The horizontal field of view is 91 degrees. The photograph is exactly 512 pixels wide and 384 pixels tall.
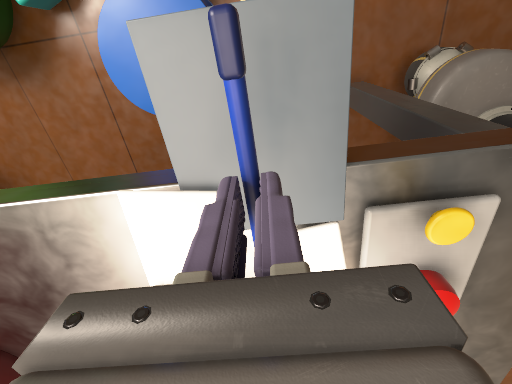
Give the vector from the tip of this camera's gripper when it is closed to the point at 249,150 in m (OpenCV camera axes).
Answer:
(-0.001, -0.024, -0.017)

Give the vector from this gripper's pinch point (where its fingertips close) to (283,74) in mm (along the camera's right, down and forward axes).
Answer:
(26, -103, 63)

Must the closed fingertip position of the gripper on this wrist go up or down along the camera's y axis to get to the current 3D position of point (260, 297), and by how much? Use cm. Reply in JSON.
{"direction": "down", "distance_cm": 2.4}

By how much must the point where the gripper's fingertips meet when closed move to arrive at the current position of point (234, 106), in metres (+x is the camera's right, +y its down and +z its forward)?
(-0.009, -0.044, -0.028)

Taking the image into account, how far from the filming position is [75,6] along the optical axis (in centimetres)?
81.1

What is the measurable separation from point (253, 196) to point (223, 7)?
93 mm

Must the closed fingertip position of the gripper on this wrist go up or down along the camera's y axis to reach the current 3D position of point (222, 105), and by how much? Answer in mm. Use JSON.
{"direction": "up", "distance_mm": 81}

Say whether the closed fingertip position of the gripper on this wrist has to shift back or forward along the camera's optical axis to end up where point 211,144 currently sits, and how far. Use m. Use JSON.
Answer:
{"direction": "forward", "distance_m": 0.096}

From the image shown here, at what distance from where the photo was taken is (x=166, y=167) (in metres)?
1.090

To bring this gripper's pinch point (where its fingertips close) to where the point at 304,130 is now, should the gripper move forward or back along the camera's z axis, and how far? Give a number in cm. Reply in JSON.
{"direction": "forward", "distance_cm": 8.8}

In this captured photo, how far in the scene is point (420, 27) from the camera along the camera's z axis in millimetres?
827

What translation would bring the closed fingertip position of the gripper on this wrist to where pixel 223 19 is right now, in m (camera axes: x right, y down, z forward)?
(-0.012, -0.074, -0.048)

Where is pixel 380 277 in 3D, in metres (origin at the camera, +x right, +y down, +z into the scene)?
(0.030, 0.021, 0.061)

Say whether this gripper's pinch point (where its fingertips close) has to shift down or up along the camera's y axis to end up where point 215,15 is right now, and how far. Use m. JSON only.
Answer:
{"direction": "up", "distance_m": 0.076}

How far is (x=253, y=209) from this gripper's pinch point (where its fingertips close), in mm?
10

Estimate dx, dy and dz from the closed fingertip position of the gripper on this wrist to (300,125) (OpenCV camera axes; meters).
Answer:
(0.045, -0.065, 0.085)

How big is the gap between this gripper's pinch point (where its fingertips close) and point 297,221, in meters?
0.154

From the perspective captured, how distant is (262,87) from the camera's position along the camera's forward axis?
222 mm
